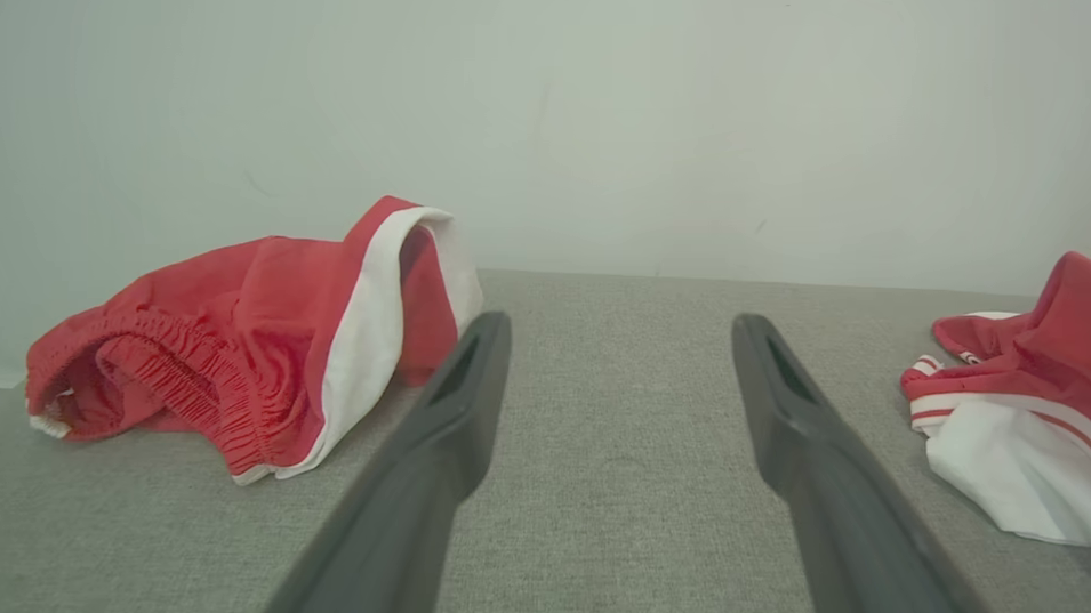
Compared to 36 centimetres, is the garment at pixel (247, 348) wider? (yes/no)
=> No.
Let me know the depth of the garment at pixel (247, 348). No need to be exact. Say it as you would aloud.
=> Twenty-six centimetres.
